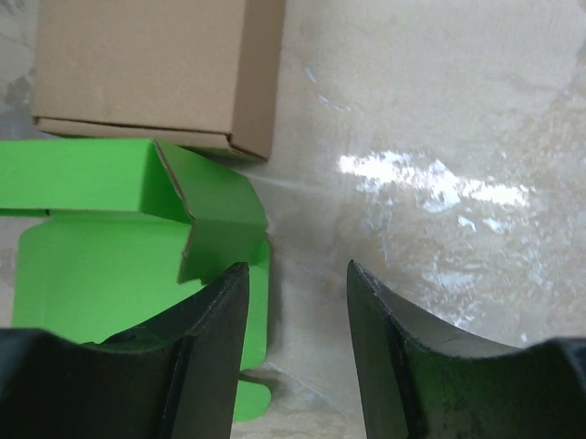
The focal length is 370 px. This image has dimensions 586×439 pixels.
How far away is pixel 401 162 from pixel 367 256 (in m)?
0.05

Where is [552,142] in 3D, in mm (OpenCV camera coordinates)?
(115, -34, 159)

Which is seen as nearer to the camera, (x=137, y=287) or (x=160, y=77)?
(x=160, y=77)

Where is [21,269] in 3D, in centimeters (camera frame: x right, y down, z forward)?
(-16.3, 3.0, 21.9)

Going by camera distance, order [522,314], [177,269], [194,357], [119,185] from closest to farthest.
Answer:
[194,357] → [119,185] → [522,314] → [177,269]

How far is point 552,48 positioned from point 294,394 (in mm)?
204

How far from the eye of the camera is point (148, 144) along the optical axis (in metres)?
0.12

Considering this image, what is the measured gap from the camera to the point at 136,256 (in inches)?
7.97

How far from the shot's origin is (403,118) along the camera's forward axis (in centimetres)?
17.2

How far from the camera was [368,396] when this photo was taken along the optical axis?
99mm

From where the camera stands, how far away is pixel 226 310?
103 millimetres

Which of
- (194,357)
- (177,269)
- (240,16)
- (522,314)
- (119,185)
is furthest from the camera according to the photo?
(177,269)

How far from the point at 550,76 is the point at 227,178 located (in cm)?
14.9

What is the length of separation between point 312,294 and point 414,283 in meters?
0.05

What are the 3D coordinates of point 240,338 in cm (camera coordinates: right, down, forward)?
(-1.8, 4.1, 12.6)

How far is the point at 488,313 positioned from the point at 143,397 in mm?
160

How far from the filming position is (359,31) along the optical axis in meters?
0.18

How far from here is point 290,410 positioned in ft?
0.62

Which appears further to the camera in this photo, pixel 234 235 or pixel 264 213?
pixel 264 213

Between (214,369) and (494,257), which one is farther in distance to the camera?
(494,257)

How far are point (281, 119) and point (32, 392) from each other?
166 mm

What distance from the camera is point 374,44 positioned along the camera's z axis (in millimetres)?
175

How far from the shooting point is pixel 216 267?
0.14 m
